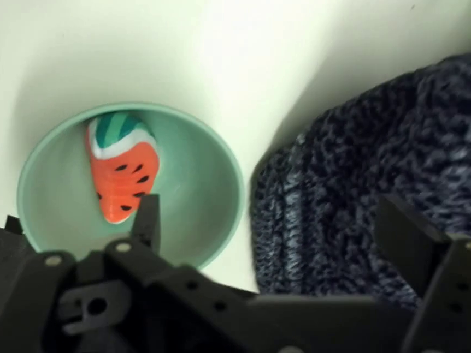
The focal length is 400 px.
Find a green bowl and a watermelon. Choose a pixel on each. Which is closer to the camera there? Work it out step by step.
Green bowl: at (198, 178), depth ≈ 36.1 cm
Watermelon: at (124, 175), depth ≈ 31.9 cm
Depths: 31.9 < 36.1
Answer: watermelon
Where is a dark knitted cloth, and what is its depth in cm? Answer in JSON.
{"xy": [384, 139], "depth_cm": 30.2}
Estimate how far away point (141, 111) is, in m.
0.334
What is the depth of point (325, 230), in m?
0.389
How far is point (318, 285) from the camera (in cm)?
41.3
